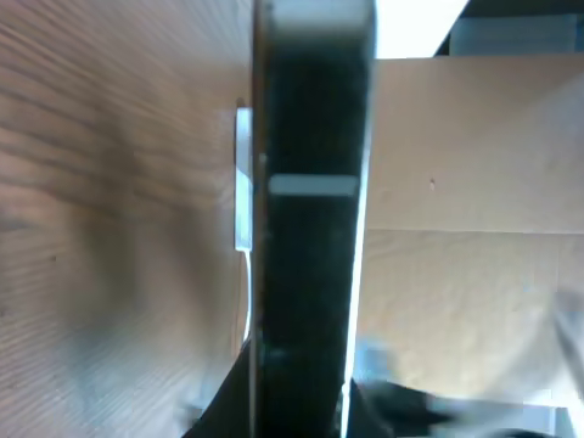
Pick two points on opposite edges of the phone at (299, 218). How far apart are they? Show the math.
Real size ≈ 1.4 cm
Edge pixels: (254, 218), (357, 219)
Size in pixels = √((357 − 254)² + (219 − 218)²) = 103 px
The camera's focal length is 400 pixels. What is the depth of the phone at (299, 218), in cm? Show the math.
Depth = focal length × real size / size in pixels = 400 × 1.4 / 103 = 5.4 cm
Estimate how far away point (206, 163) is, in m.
0.450
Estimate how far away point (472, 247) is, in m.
0.942
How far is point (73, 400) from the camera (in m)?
0.232
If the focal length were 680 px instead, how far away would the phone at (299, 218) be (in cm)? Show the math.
Depth = focal length × real size / size in pixels = 680 × 1.4 / 103 = 9.2 cm
